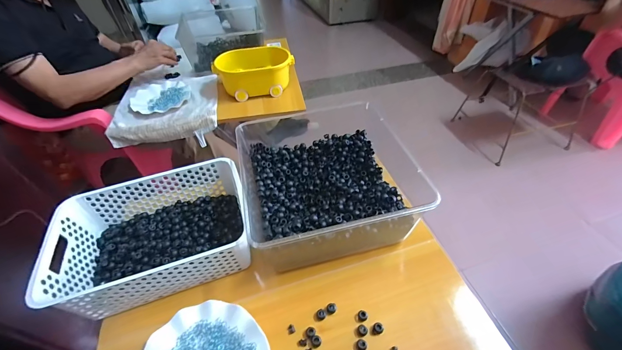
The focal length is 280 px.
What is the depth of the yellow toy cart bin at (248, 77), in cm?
91.6
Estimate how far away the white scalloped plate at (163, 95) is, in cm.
92.4
